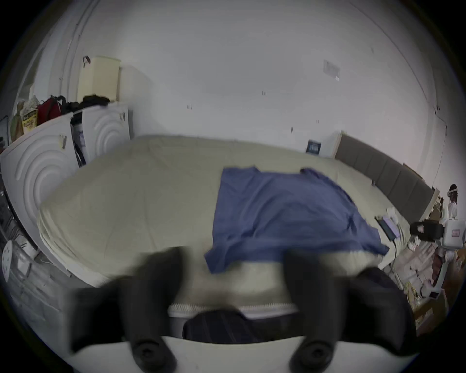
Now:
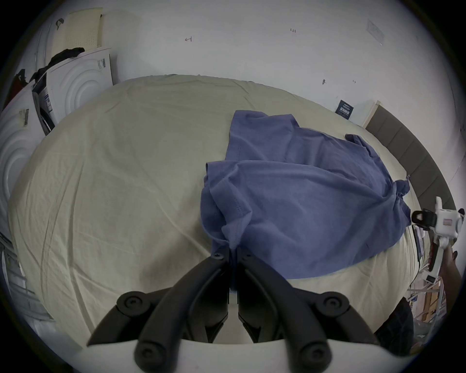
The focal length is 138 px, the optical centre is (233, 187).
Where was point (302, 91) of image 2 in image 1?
[274, 141]
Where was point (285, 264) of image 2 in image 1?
[245, 221]
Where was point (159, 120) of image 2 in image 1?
[185, 172]
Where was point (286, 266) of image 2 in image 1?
[245, 221]
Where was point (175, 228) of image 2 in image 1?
[203, 209]
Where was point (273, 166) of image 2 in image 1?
[240, 190]
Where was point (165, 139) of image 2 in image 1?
[192, 181]
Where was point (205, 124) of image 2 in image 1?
[209, 175]
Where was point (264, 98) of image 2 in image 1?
[243, 154]
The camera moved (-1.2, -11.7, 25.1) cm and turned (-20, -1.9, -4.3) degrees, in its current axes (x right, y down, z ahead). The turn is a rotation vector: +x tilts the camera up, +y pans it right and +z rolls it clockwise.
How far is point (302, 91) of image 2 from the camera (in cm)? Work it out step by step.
In image 1: (274, 141)
Lens distortion: too large to triangulate
Depth by eye ~ 77.8 cm
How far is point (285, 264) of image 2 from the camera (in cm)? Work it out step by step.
In image 1: (245, 221)
Lens distortion: too large to triangulate
Depth by eye ~ 12.4 cm
